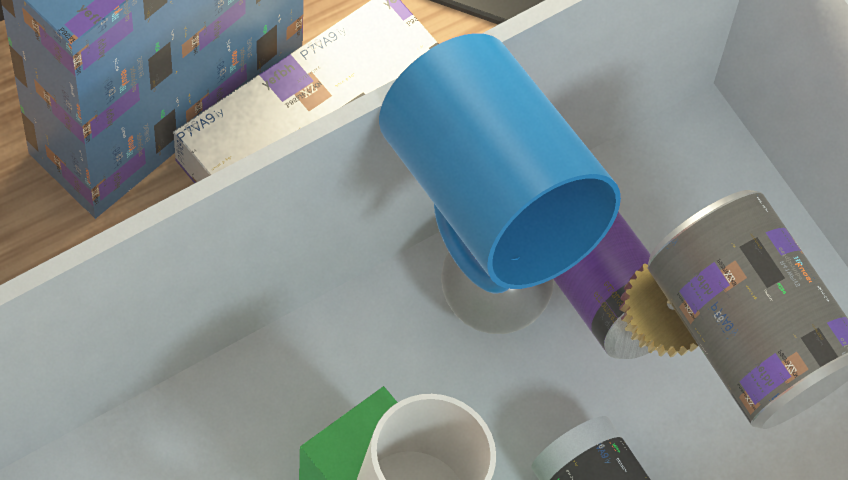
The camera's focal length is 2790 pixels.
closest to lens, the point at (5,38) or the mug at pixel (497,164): mug at pixel (497,164)
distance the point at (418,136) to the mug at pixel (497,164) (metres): 0.06
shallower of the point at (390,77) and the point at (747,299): point at (747,299)
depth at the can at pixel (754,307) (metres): 1.46
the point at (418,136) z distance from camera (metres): 1.46
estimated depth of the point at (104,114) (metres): 1.59
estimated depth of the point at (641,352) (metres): 1.58
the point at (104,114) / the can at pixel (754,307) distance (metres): 0.39
